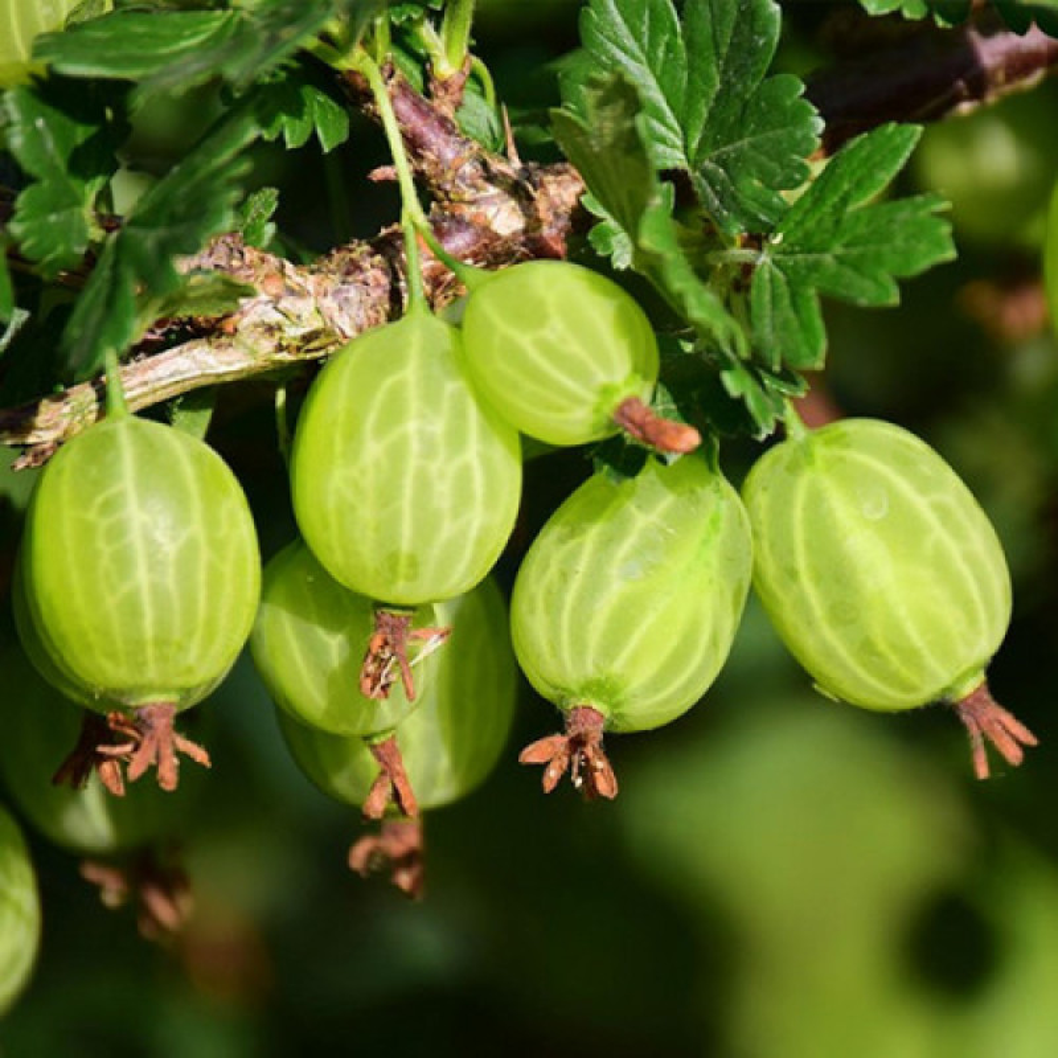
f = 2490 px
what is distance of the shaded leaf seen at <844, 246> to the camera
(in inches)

approx. 7.1 inches

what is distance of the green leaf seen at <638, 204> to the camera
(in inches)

approx. 6.9 inches

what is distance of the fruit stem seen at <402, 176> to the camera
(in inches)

approx. 7.2 inches

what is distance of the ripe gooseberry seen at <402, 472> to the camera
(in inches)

approx. 6.8 inches

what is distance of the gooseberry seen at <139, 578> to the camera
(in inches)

approx. 6.8 inches

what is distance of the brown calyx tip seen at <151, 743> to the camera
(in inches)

approx. 7.0 inches

